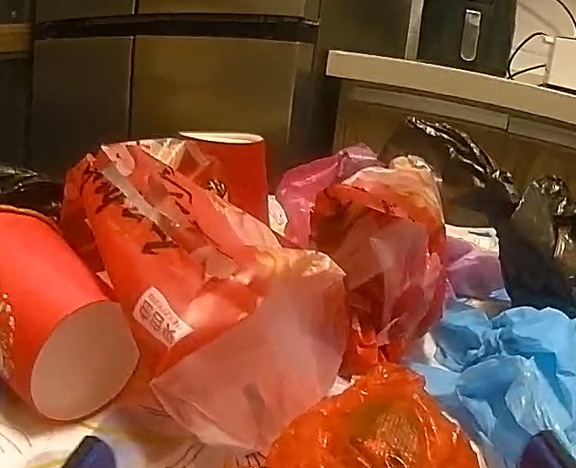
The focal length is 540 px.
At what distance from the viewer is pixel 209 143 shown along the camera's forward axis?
29.1cm

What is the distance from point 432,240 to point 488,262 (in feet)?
0.375

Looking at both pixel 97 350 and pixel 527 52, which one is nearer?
pixel 97 350

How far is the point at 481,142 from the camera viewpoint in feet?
2.930

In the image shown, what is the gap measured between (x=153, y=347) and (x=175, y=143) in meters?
0.138

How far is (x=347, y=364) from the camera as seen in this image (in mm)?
232

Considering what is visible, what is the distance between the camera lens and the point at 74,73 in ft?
3.536

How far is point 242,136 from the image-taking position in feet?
1.054

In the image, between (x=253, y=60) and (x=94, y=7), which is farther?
(x=94, y=7)

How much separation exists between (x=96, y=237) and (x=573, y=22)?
140.8 centimetres

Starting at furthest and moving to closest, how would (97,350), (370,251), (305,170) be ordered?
(305,170) → (370,251) → (97,350)

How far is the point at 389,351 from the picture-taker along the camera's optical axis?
229 mm

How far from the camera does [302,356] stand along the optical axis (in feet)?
0.607

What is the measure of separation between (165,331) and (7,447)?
0.074 meters

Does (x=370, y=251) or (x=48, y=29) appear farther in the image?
(x=48, y=29)

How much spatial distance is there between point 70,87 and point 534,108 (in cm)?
92.6

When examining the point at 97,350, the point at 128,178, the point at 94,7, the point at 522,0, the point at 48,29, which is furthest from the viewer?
the point at 522,0

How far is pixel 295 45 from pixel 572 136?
489 mm

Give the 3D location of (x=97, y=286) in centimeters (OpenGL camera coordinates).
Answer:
(-6.6, -1.7, -17.8)

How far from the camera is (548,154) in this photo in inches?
33.19

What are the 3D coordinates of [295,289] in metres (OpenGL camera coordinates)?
(0.002, -0.019, -0.183)

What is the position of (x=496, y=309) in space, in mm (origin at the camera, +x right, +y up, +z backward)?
(125, -43, -304)

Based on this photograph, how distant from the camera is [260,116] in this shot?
0.920 metres
